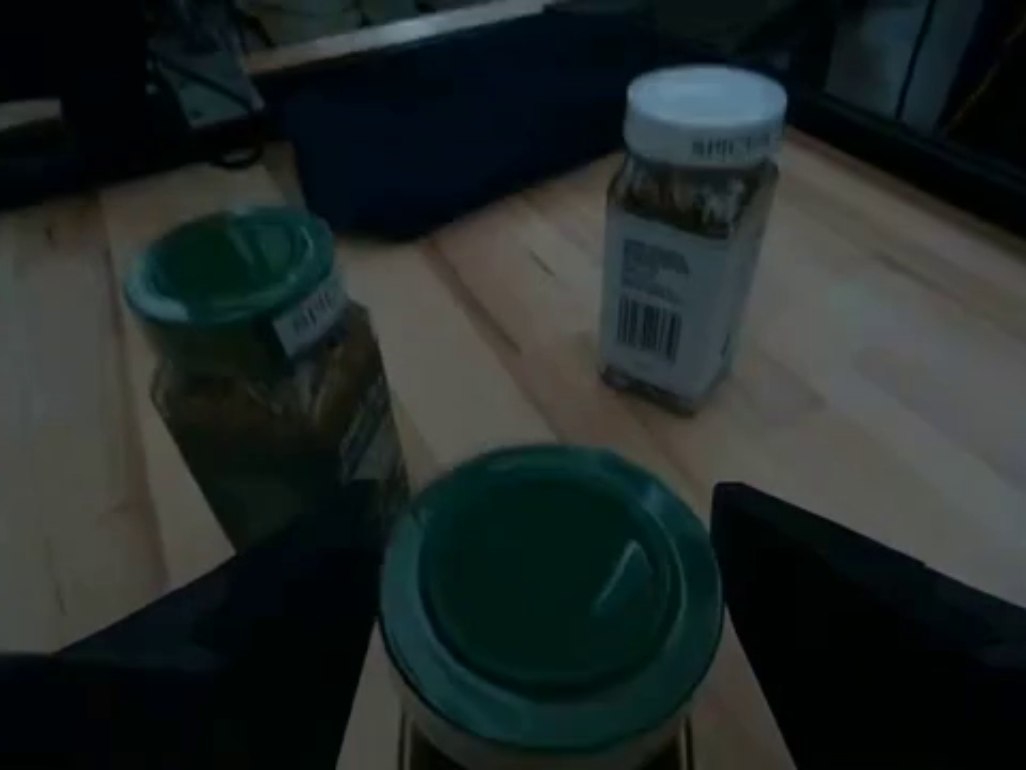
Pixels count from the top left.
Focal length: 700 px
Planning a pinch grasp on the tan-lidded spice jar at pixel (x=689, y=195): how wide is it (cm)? 4.7
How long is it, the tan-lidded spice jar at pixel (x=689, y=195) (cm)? 11.1
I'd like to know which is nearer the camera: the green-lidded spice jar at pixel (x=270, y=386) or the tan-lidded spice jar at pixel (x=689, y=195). green-lidded spice jar
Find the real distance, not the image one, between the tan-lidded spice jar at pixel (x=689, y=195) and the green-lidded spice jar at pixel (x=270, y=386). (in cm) 12.8
